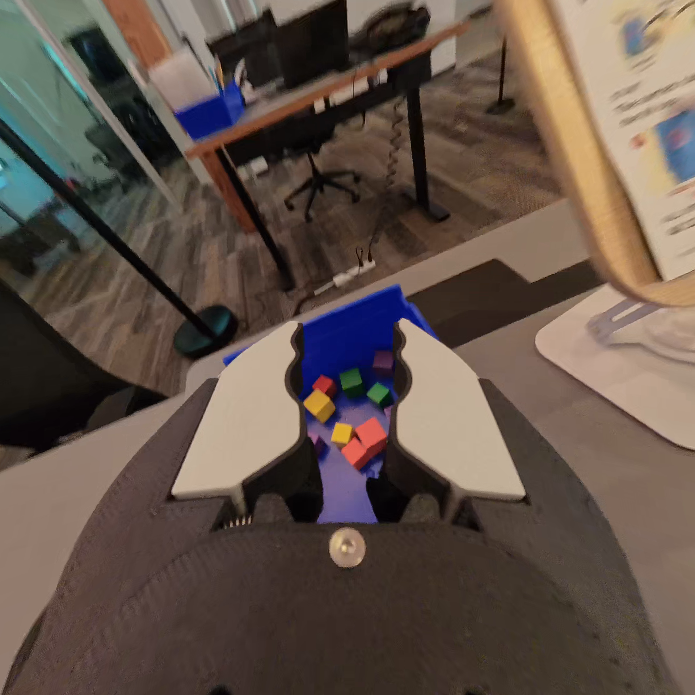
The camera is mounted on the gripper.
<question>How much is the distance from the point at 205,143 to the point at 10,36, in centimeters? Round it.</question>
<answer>About 455 cm.</answer>
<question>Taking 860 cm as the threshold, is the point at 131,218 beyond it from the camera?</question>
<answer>No.</answer>
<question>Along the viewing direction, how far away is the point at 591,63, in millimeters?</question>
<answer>About 145 mm.</answer>
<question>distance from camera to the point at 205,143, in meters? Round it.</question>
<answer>About 1.11 m.</answer>
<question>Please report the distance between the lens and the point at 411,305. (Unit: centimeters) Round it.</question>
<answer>About 29 cm.</answer>
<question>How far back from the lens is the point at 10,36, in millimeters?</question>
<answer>About 3164 mm.</answer>
